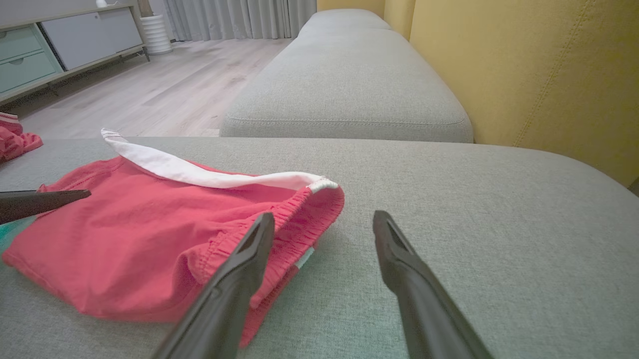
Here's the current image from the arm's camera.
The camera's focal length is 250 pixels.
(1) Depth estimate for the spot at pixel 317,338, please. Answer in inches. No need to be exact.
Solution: 6
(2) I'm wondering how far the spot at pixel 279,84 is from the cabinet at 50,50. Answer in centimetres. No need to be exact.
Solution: 215
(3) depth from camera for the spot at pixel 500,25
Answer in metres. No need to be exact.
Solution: 0.47
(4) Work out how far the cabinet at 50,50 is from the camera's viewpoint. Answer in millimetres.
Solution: 1564
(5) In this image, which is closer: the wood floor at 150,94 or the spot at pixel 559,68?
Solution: spot at pixel 559,68
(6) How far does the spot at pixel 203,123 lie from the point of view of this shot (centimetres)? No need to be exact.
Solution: 130
